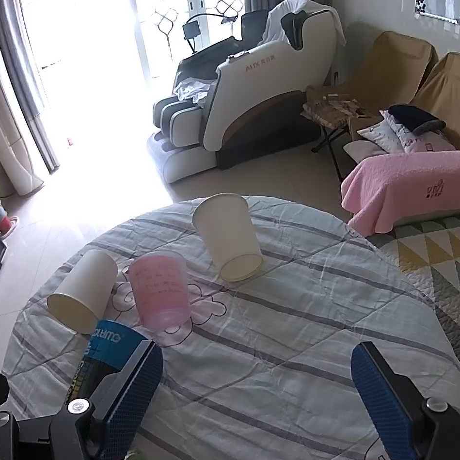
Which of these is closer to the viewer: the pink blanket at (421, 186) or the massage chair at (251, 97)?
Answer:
the pink blanket
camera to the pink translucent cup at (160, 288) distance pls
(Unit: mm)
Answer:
around 295 mm
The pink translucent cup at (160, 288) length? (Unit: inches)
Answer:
around 3.3 in
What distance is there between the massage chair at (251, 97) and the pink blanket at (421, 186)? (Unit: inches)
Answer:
around 44.5 in
